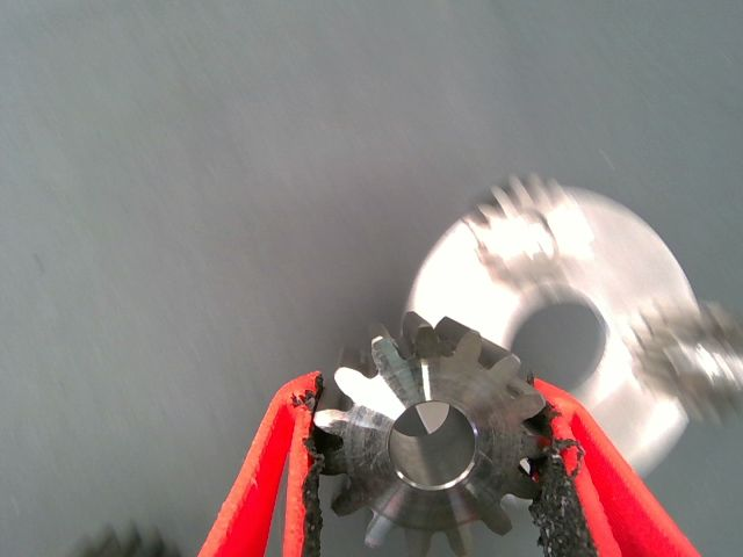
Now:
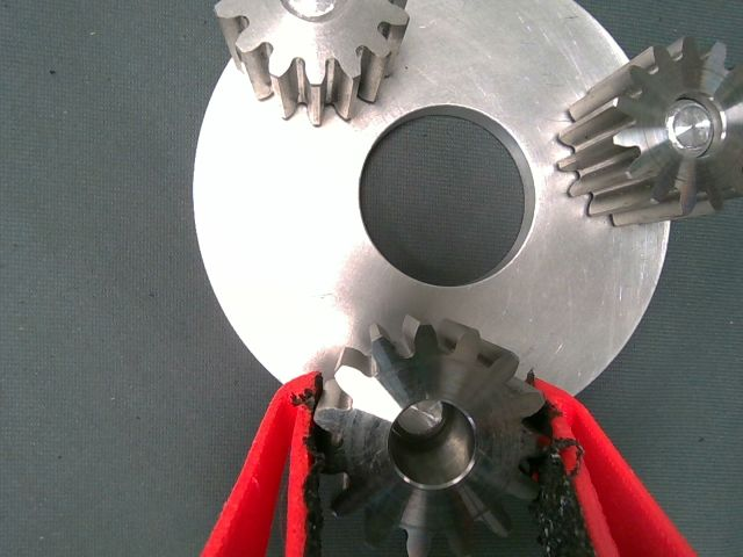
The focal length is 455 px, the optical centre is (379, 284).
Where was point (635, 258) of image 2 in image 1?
[643, 413]
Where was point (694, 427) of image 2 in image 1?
hidden
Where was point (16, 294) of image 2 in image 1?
[275, 342]
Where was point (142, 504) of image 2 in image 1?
hidden
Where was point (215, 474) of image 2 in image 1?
hidden
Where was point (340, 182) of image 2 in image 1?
[482, 325]
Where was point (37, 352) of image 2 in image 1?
[276, 379]
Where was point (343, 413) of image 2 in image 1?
moved
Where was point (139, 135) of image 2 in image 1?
[372, 266]
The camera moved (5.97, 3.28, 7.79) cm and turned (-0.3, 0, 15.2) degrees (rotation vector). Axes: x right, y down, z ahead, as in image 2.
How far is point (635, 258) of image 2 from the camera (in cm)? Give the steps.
Match in image 1: (643, 413)
Lens distortion: small
Without the rotation = (643, 413) rotated by (0.3, 0, -15.2) degrees = (667, 337)
Parallax in y = 337 - 258 = 79 px
Pixels from centre = 337 - 284 = 53 px
Depth = (focal length * move down - pixels from centre * move ahead) / parallax = (455 * 3.28 - 53 * 7.79) / 79 = (1492.4 - 412.87) / 79 = 1079.53 / 79 = 13.7 cm
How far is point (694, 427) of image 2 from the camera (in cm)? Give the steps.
Match in image 1: hidden, so can't triangulate
Estimated depth ~ 14.8 cm
